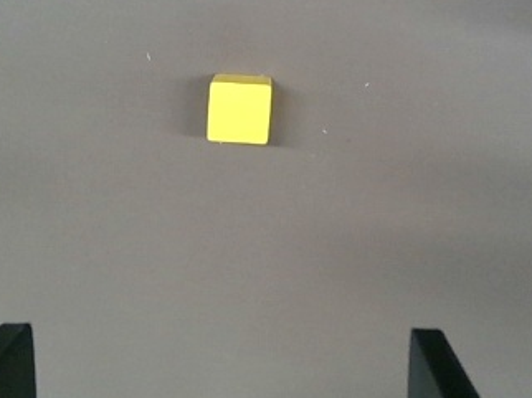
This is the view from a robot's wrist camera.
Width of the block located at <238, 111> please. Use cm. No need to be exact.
5cm
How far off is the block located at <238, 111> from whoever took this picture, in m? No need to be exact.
0.51m
